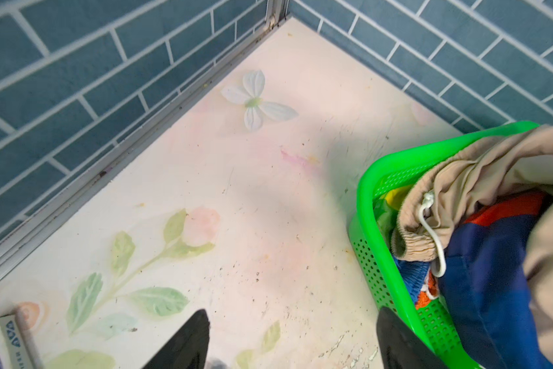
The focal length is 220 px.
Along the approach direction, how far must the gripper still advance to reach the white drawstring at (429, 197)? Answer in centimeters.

Moving straight along its axis, the tool tip reaches the level of the white drawstring at (429, 197) after 16.8 centimeters.

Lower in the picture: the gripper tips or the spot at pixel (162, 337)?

In the picture, the spot at pixel (162, 337) appears lower than the gripper tips.

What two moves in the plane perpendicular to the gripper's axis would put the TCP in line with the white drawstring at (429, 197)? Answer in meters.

To center the white drawstring at (429, 197) on the tool axis, the gripper moves 0.169 meters right and 0.039 meters down.

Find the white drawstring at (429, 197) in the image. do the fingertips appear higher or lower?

In the image, the fingertips appear lower than the white drawstring at (429, 197).

